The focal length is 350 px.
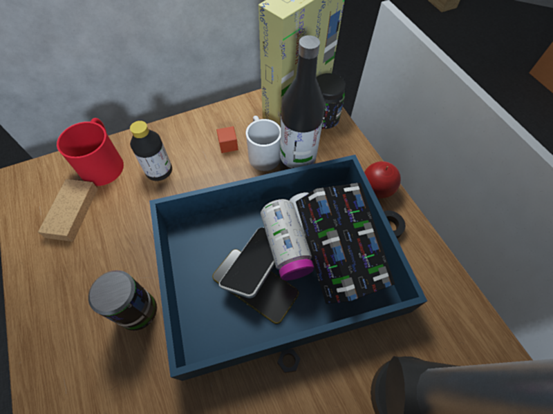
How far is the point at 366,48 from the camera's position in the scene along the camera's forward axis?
2.203 metres

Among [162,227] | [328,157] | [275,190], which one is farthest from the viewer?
[328,157]

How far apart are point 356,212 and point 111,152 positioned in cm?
49.5

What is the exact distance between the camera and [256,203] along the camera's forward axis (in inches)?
28.33

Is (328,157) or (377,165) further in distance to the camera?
(328,157)

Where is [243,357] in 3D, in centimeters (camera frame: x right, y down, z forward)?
(-4.9, 22.6, 52.7)

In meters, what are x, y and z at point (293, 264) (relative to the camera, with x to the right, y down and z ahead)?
(0.027, 0.091, 0.556)

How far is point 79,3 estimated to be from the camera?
755mm

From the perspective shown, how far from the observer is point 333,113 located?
2.553 ft

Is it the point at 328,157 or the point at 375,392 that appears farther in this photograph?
the point at 328,157

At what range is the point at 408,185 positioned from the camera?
1013 millimetres

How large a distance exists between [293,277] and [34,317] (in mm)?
450

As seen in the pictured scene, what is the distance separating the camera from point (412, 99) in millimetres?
868

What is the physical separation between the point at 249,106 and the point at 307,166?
276 mm

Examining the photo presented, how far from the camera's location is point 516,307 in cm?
79.7

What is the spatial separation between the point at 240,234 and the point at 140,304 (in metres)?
0.223

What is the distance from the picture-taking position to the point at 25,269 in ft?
2.130
